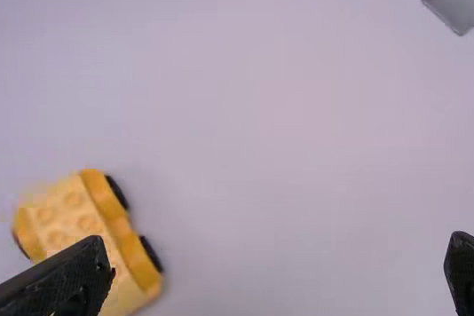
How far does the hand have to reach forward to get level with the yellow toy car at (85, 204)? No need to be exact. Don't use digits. Nine centimetres
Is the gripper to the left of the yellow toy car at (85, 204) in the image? Nope
